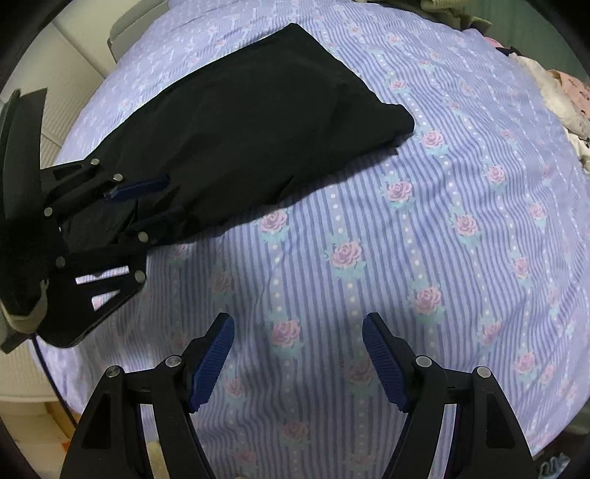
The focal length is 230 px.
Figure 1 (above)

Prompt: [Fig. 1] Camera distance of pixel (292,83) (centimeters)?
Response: I'd say 17.6 centimetres.

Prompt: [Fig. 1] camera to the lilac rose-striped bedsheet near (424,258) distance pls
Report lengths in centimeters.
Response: Somewhere near 12.8 centimetres.

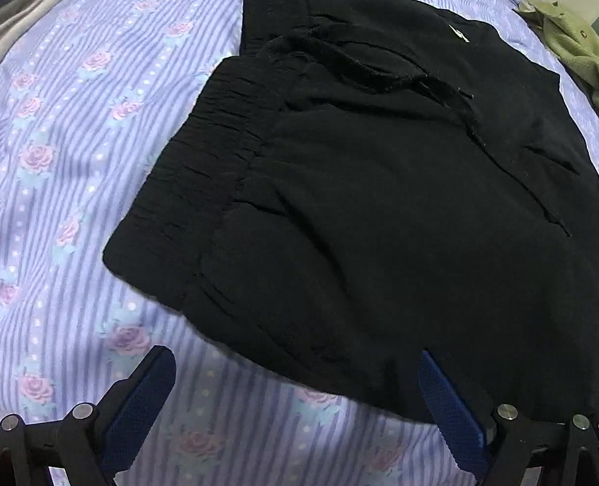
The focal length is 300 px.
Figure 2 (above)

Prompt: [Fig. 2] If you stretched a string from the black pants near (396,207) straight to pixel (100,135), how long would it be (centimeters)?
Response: Looks like 16.3 centimetres.

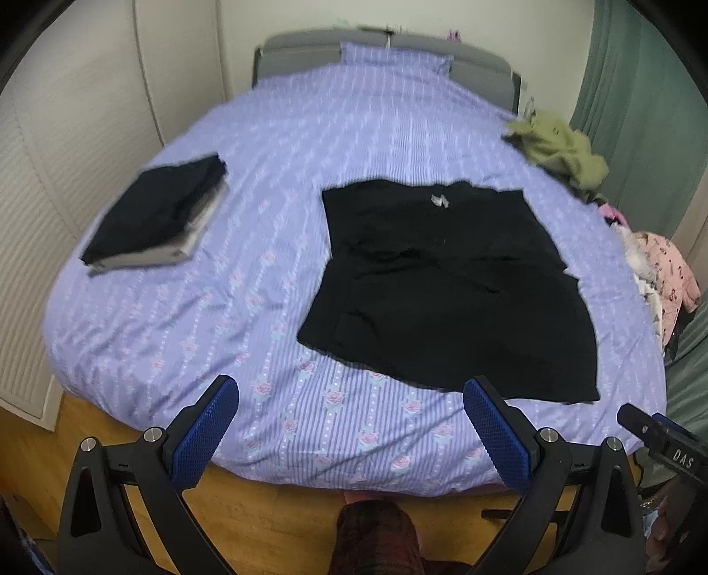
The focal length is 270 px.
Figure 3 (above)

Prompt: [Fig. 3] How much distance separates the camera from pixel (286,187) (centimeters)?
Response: Looks like 53.3 centimetres.

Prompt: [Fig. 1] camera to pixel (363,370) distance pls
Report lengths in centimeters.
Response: 11.8 centimetres, roughly.

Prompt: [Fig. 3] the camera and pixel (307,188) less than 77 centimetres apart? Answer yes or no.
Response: Yes.

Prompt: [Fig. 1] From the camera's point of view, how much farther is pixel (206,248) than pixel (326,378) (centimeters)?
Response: 4.3 centimetres farther.

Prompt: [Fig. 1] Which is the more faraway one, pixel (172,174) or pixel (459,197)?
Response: Pixel (172,174) is more distant.

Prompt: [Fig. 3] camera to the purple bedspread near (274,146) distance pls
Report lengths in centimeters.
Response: The purple bedspread near (274,146) sits about 64.4 centimetres away.

